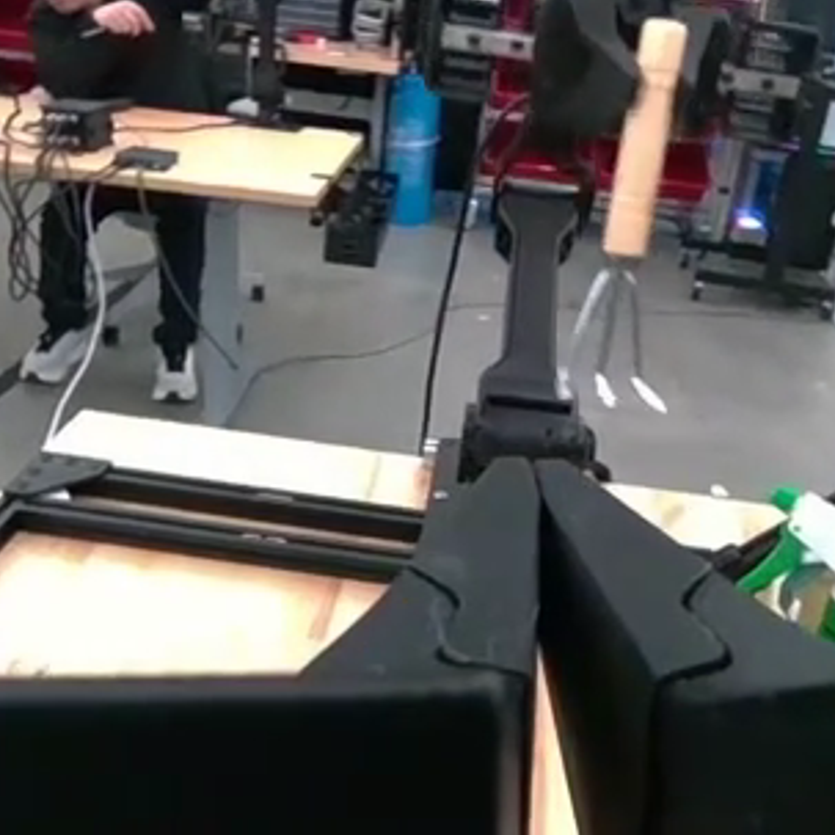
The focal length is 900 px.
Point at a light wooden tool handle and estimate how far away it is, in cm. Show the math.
Location: (662, 31)
Opposite edges: (622, 254), (667, 21)
Size in pixels = √((667 − 622)² + (254 − 21)²) = 237 px
True size ≈ 9.2 cm
Depth = focal length × true size ÷ size in pixels = 900 × 9.2 ÷ 237 = 34.9 cm
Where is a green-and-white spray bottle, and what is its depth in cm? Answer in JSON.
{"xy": [828, 538], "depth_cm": 48.6}
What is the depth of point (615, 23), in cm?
38.7
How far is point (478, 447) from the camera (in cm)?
59.7
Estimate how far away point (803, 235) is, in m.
3.887
